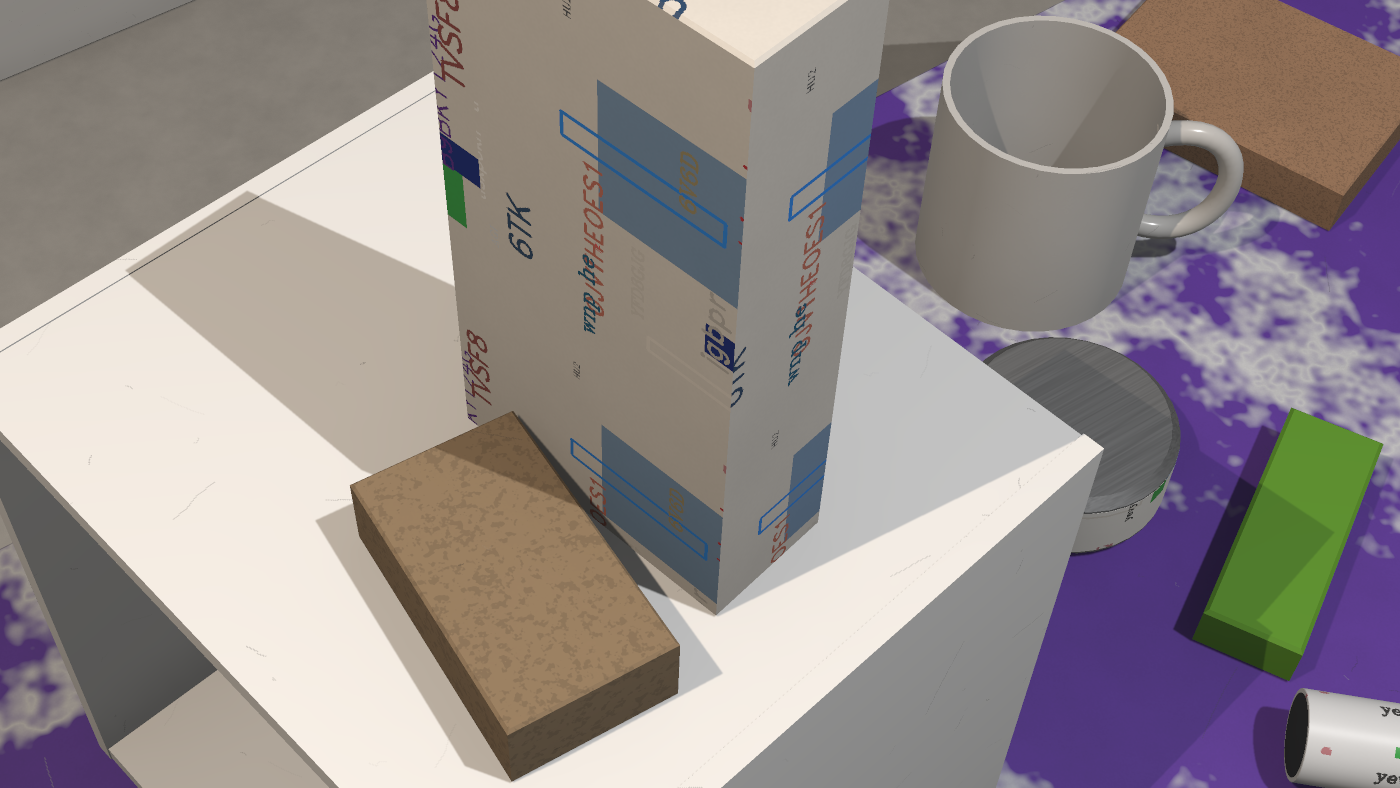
far object the box seen at (x=515, y=593) vs the mug seen at (x=1047, y=219): the mug
distance camera to the block seen at (x=1289, y=544): 733 mm
farther from lens, pixel (x=284, y=147) or pixel (x=1021, y=156): pixel (x=284, y=147)
lens-to-pixel (x=89, y=672) distance: 645 mm
straight-line distance the block seen at (x=1289, y=544) to pixel (x=1297, y=475): 33 mm
pixel (x=1263, y=94) distance from viewpoint: 883 mm
pixel (x=869, y=256) distance from lens: 846 mm
camera-nearest of pixel (x=1297, y=475) and pixel (x=329, y=247): pixel (x=329, y=247)
